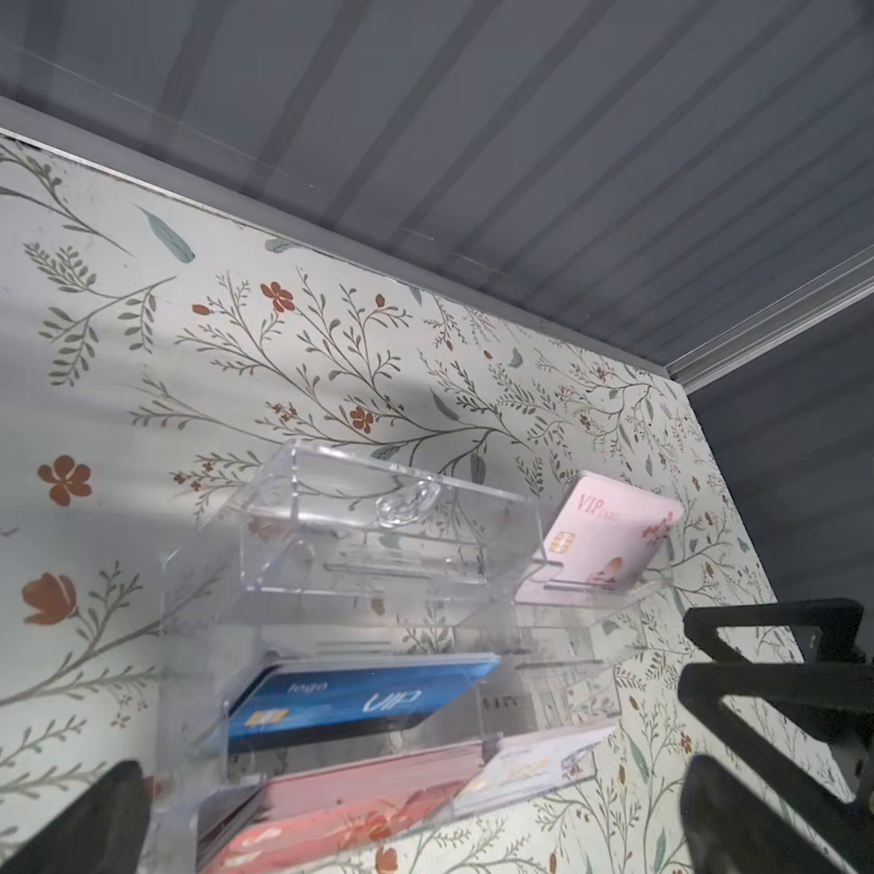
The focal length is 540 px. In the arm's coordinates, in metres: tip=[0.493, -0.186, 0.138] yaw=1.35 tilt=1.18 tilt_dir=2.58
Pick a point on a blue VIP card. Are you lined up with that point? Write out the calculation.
Blue VIP card: at (312, 701)
Spot straight below the gripper: (241, 818)
Offset right in the image ≈ 0.015 m
Offset up in the image ≈ 0.028 m
Image right, in the arm's axes = (cos(yaw), sin(yaw)) = (cos(1.35), sin(1.35)) = (0.219, 0.976)
Image up, in the arm's axes = (-sin(yaw), cos(yaw)) = (-0.976, 0.219)
Move = offset right * image right + offset up * image up = 0.015 * (0.219, 0.976) + 0.028 * (-0.976, 0.219) = (-0.024, 0.021) m
Target = tip + move = (0.493, -0.186) + (-0.024, 0.021) = (0.469, -0.165) m
Distance to move = sqrt((-0.024)^2 + 0.021^2) = 0.032 m
Lined up (within 0.02 m)? 0.032 >= 0.02, so no
